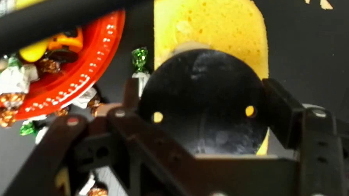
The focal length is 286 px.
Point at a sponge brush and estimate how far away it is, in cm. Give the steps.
Pixel: (214, 20)
Opposite edges: (153, 31), (266, 31)
Size in the image = 266 − 153 = 113 px
Actual size ≈ 6.6 cm
Distance = focal length × actual size ÷ size in the image = 286 × 6.6 ÷ 113 = 16.7 cm
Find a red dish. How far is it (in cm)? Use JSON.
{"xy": [105, 44], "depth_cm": 21.7}
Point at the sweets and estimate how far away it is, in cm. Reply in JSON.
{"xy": [139, 58], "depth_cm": 26.2}
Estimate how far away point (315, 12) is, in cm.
26.8
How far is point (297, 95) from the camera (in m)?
0.267
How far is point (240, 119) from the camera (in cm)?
14.5
